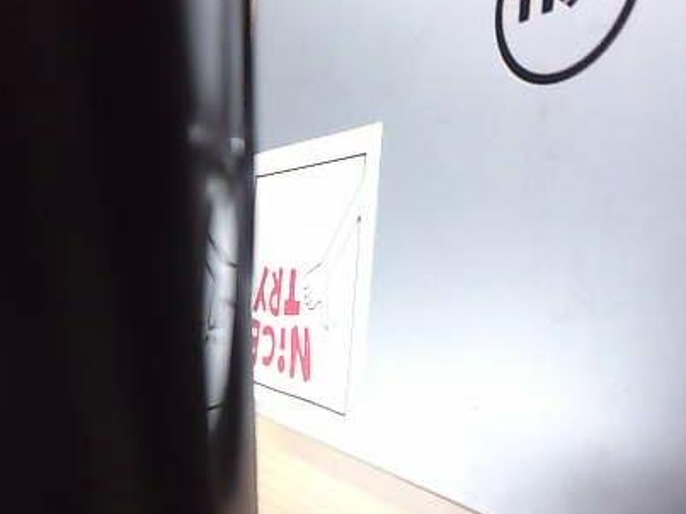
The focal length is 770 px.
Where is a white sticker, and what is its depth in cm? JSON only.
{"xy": [317, 274], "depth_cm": 24.4}
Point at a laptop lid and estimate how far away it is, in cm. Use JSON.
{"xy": [547, 291], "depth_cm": 15.9}
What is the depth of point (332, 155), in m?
0.242
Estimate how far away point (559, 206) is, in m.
0.158
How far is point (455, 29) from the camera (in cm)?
19.2
